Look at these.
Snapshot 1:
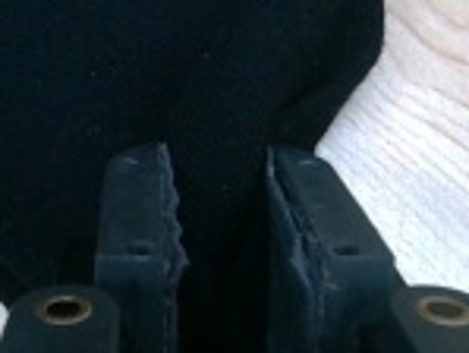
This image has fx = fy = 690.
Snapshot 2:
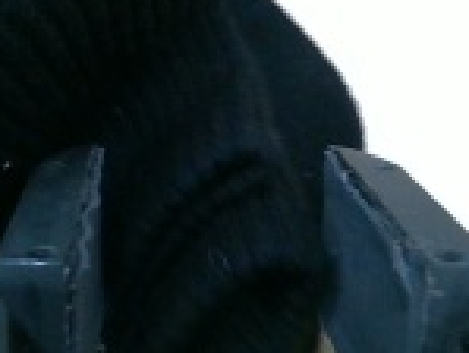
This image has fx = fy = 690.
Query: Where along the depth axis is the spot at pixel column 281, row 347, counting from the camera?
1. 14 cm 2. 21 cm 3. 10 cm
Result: 3
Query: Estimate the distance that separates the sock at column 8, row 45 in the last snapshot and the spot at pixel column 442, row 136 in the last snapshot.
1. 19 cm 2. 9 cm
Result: 2
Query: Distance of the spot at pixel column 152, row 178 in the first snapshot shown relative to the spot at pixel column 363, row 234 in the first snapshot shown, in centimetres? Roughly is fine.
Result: 3 cm
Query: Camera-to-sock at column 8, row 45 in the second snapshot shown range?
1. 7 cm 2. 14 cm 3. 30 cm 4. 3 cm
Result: 1
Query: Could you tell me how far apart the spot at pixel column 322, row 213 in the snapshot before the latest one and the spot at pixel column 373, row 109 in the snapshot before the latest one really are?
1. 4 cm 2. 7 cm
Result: 1
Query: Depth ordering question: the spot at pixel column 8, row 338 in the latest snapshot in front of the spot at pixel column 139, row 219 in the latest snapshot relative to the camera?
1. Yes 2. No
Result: 1
